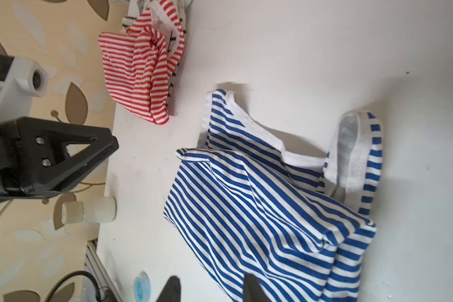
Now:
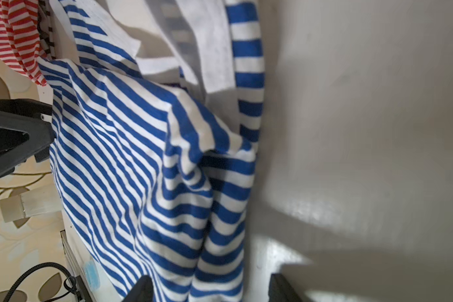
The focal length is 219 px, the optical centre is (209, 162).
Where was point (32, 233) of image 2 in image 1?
[65, 237]
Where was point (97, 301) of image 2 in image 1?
out of view
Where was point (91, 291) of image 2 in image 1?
out of view
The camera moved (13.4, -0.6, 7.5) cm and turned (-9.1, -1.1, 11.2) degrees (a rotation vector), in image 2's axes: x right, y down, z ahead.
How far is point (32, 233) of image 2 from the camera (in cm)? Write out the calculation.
Same point in image 1: (65, 237)
Lens distortion: small, but non-square pixels can throw off triangulation
Estimated depth ≈ 66.3 cm
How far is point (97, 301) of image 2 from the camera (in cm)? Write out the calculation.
Same point in image 1: out of view, so can't triangulate
Estimated depth ≈ 43.3 cm
